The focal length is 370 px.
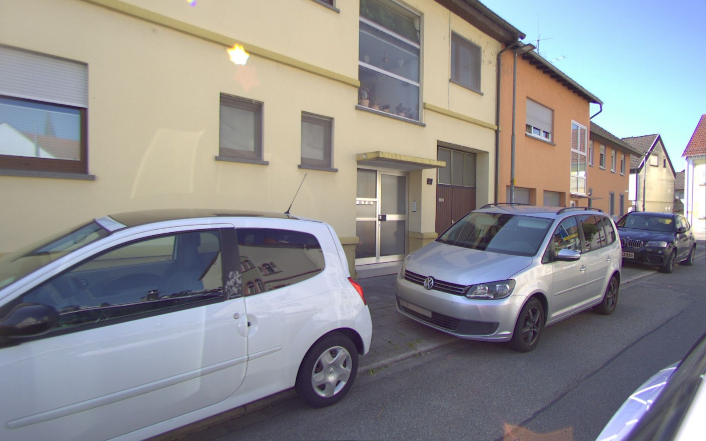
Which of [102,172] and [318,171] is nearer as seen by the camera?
[102,172]

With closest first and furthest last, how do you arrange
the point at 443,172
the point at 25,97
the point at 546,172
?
the point at 25,97 → the point at 443,172 → the point at 546,172

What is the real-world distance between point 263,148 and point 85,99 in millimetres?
2497

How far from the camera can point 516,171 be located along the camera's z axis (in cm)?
1224

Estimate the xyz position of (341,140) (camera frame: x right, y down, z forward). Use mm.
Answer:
(-137, -1470, 7331)

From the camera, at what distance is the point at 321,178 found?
703 centimetres

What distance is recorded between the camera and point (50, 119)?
4543 mm

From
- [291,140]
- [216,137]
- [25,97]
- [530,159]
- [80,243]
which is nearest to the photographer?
[80,243]

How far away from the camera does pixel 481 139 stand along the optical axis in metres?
10.7

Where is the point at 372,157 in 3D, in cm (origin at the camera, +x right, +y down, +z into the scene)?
(49, -114, 729)

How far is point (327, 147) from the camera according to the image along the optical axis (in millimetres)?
7233

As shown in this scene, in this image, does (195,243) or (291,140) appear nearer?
(195,243)

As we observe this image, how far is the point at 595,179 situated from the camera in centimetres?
2111

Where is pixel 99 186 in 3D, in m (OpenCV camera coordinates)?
(-3.22, -0.37, 4.72)

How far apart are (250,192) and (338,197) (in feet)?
6.19

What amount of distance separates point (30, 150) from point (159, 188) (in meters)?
1.45

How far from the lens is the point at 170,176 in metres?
5.27

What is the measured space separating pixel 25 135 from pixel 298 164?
12.3 ft

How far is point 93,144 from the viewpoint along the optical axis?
468 centimetres

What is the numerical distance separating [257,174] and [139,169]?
1752mm

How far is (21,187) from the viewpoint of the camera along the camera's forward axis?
4.22 meters

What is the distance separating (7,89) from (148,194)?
5.97 ft

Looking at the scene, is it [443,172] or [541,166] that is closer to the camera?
[443,172]
